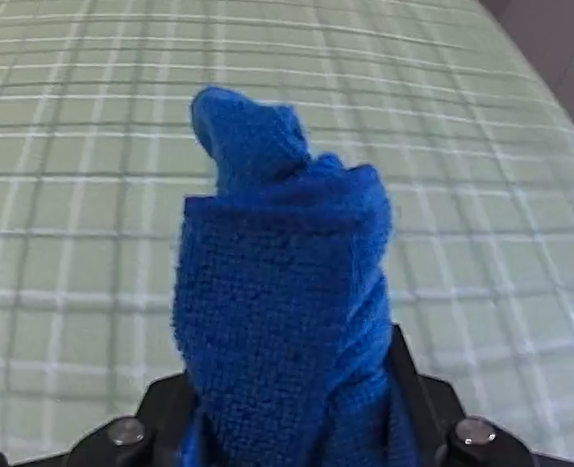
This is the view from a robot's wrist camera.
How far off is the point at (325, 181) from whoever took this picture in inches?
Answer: 3.3 in
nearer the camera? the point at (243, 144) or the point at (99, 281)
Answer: the point at (243, 144)
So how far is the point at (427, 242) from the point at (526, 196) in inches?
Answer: 3.5 in
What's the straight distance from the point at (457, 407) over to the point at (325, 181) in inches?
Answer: 2.0 in
